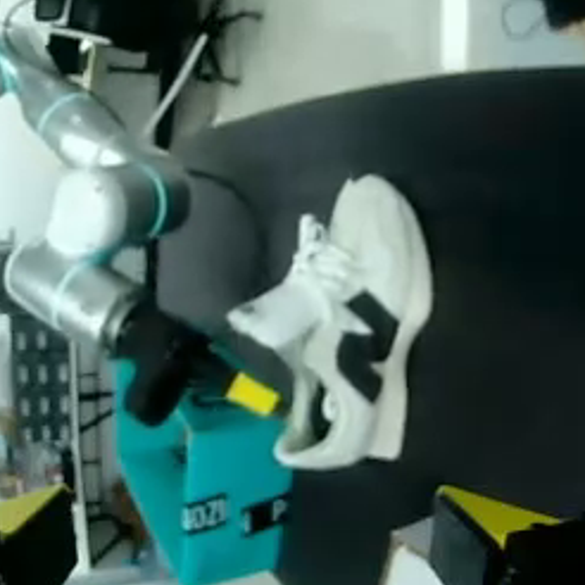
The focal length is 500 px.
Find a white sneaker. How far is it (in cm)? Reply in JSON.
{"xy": [346, 315], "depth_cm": 43.5}
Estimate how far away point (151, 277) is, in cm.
347.6
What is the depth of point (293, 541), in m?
0.675
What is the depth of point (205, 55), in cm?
258.8
